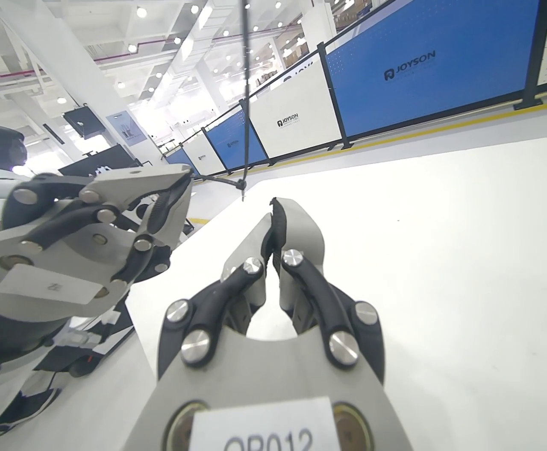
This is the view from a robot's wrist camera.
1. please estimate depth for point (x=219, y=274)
~0.39m.
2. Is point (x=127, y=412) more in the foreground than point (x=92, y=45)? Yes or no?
Yes.
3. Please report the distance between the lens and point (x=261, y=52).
~6.03m.
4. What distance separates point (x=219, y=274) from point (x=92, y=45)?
~7.35m.
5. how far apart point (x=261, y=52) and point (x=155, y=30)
~2.92m.
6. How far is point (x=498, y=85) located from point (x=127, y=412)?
~3.19m.
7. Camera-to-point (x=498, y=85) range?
~1.42m.
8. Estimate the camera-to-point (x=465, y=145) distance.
~1.33m.
